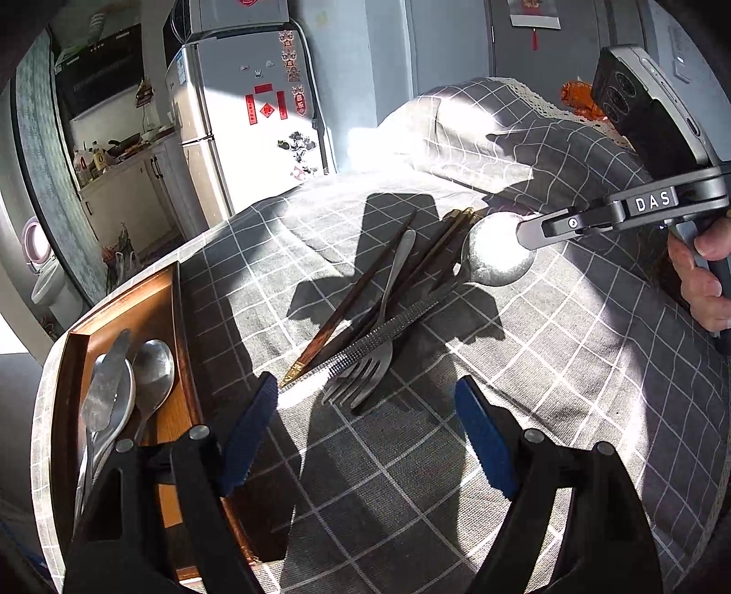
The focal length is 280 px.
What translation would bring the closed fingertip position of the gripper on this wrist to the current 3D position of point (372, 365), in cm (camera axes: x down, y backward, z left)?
(0.3, -3.7, -0.6)

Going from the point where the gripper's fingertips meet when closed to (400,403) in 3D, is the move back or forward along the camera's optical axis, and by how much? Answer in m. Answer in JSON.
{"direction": "forward", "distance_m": 0.020}

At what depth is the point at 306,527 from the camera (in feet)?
0.336

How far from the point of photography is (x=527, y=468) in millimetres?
59

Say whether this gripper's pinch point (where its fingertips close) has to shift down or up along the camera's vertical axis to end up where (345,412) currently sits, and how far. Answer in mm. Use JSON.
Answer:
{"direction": "down", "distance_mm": 27}

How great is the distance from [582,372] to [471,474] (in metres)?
0.105

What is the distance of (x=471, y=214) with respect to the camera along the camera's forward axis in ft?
0.974

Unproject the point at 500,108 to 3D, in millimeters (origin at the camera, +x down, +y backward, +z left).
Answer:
(-313, -335, -223)

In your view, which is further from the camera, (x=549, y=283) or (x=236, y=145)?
(x=236, y=145)

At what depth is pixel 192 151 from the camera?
660 millimetres

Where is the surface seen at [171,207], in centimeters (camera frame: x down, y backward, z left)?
(-59.2, -138.7, 119.7)

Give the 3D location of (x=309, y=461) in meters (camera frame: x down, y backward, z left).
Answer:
(0.084, -0.130, 0.028)

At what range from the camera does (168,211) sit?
1.553 metres

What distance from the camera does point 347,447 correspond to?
0.134 metres

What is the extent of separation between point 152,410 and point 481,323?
0.236 meters

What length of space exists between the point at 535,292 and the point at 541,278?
0.024 meters

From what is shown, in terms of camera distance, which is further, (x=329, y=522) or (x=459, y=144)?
(x=459, y=144)

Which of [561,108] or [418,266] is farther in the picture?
[561,108]

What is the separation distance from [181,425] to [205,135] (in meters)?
0.765

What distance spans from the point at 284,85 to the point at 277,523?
971mm

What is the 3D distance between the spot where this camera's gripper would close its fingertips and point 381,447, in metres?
0.042

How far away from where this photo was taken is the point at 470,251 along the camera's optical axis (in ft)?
0.572

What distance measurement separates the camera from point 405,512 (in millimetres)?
106

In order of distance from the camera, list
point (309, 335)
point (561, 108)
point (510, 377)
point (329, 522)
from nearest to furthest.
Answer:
point (329, 522) < point (510, 377) < point (309, 335) < point (561, 108)

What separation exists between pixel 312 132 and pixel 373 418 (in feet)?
3.087

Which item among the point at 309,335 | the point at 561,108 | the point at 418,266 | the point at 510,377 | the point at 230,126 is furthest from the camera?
the point at 230,126

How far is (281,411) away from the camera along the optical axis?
0.503ft
